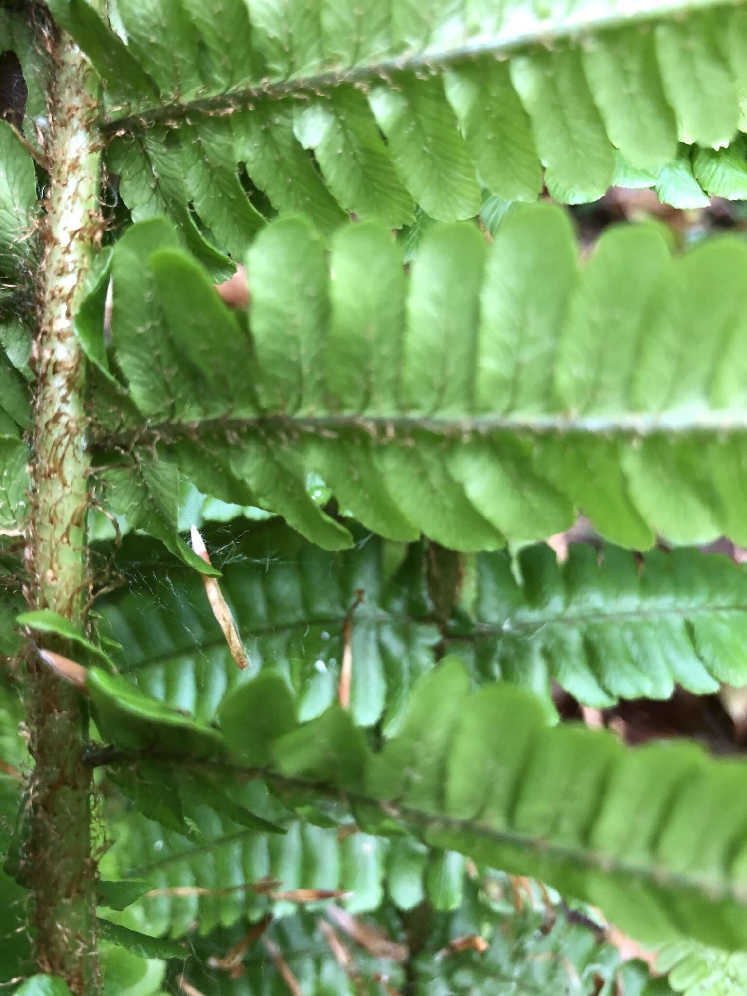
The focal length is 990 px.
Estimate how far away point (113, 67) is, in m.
0.101
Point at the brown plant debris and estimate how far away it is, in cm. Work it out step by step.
Pixel: (219, 604)
Endpoints: (191, 528), (242, 669)
Span in pixels = sqrt((242 - 191)^2 + (669 - 528)^2) = 150 px
Real span: about 1.9 cm
Distance = focal length * real span / span in pixels = 990 * 1.9 / 150 = 12.5 cm
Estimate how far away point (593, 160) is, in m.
0.097
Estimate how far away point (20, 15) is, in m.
0.108
